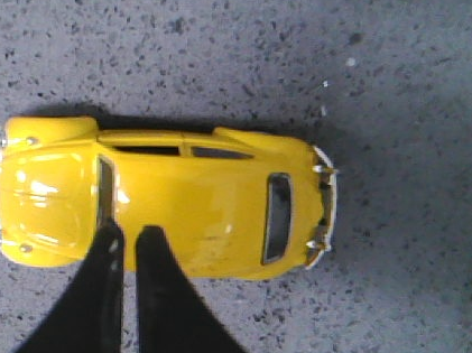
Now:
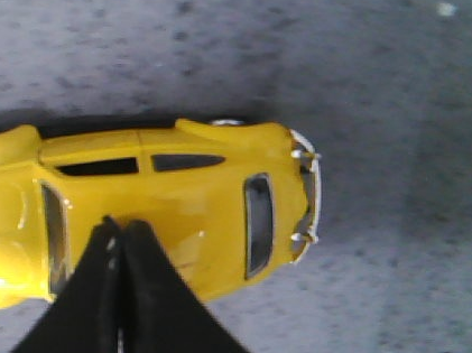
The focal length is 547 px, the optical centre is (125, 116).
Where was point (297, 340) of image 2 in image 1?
[430, 348]
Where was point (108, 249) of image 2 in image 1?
on the gripper
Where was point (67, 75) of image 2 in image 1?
[252, 85]
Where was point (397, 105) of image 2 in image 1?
out of view
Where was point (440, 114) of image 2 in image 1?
out of view
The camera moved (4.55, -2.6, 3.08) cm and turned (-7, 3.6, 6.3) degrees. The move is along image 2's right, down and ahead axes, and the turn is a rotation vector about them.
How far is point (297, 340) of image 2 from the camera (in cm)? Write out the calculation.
In image 1: (430, 348)
Lens distortion: small
Without the rotation = (430, 348) rotated by (7, -3.6, -6.3) degrees = (394, 237)
Shift in y = 237 - 340 = -103 px
Pixels from centre = 237 - 116 = 121 px
Depth = (focal length * move down - pixels from centre * move ahead) / shift = (547 * (-2.6) - 121 * 3.08) / (-103) = (-1422.2 - 372.68) / (-103) = -1794.88 / (-103) = 17.4 cm
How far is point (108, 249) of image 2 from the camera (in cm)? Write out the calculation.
In image 1: it moves with the camera, so can't triangulate
Estimated depth: about 10.1 cm
